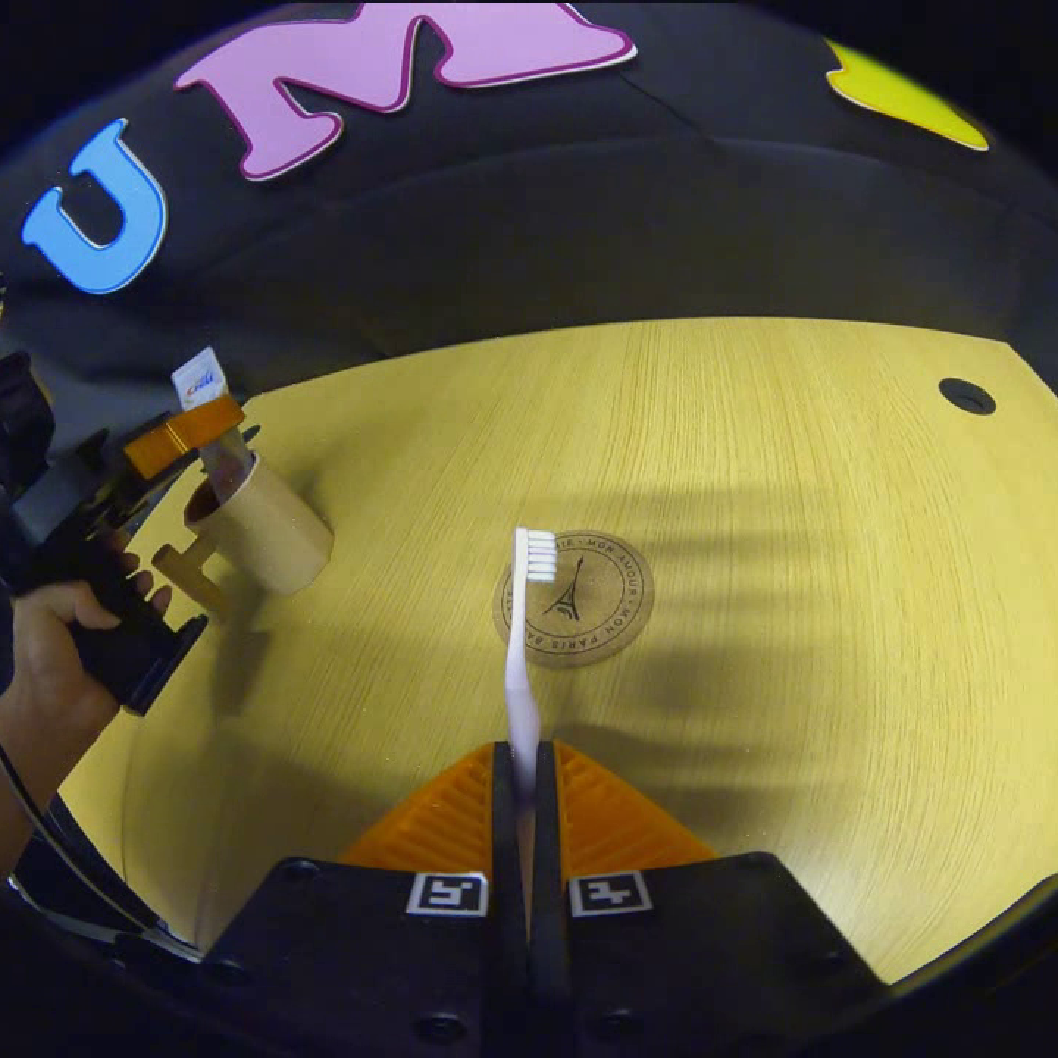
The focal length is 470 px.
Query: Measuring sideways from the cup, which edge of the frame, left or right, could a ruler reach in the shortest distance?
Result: Left
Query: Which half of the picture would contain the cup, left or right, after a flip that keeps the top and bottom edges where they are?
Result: Right
